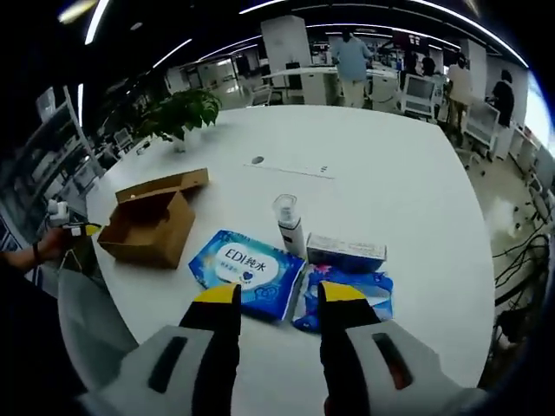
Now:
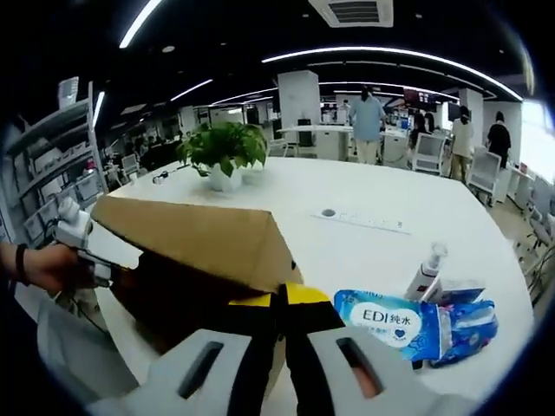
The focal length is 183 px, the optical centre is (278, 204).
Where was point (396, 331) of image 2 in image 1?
[245, 273]
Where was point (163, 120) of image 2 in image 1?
[151, 85]
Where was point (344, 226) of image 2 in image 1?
[266, 172]
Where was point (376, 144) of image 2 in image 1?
[363, 84]
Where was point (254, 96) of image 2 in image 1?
[241, 45]
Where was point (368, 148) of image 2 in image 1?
[354, 89]
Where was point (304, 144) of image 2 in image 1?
[293, 87]
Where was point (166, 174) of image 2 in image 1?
[147, 144]
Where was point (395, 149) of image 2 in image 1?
[385, 89]
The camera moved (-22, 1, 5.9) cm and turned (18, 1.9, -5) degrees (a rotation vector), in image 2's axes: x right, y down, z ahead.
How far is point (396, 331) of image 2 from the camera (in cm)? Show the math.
In image 1: (245, 273)
Lens distortion: too large to triangulate
Depth by eye: about 15.4 cm
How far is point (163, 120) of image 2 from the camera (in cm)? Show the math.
In image 1: (151, 85)
Lens distortion: too large to triangulate
Depth by eye: about 467.8 cm
